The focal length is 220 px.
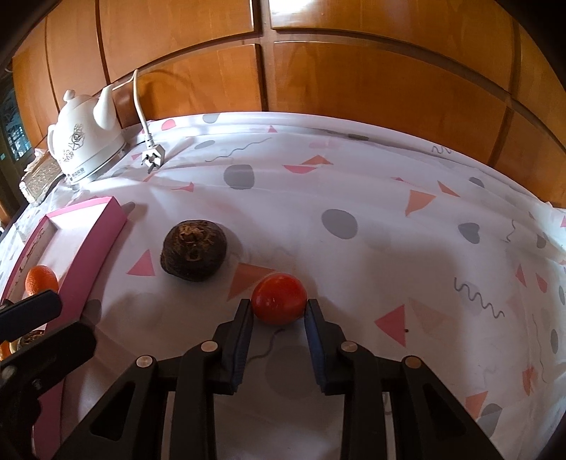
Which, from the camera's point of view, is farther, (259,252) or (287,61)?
(287,61)

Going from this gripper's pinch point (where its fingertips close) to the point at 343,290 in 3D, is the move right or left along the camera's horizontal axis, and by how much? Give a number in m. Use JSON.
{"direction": "right", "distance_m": 0.040}

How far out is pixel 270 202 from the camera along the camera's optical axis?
0.584 feet

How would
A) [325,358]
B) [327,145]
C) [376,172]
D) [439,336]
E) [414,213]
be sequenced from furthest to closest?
[327,145], [376,172], [414,213], [439,336], [325,358]

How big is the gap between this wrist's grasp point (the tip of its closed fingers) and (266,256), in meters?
0.037

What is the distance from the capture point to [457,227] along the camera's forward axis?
15.2 centimetres

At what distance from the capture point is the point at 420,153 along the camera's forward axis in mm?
229

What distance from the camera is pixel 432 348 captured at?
10.0cm

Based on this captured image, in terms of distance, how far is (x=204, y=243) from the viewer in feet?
0.435

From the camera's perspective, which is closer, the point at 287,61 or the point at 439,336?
the point at 439,336

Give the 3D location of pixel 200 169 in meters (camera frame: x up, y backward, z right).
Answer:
(0.078, -0.201, -0.078)

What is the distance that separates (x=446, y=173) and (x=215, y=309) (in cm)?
29.7

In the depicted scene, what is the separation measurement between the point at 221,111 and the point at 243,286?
307mm

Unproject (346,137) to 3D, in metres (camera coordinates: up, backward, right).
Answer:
(0.149, -0.260, 0.093)

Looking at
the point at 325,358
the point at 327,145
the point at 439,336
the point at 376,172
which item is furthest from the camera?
the point at 327,145

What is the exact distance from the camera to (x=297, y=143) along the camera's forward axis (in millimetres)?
241

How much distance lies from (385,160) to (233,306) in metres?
0.220

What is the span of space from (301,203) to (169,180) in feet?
0.454

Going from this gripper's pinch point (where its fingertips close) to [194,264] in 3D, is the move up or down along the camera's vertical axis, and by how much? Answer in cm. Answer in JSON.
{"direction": "up", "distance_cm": 2.6}

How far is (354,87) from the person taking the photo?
0.724 feet

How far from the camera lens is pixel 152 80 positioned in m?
0.263

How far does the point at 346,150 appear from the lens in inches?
9.03

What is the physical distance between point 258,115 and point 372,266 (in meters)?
0.252

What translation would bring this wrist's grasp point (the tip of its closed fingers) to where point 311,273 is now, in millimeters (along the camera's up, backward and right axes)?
(19, -11, 21)

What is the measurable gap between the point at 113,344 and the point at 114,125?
14.78 inches

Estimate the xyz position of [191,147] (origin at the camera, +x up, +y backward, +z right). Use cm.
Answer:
(14.4, -27.4, -12.4)

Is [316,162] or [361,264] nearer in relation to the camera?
[361,264]
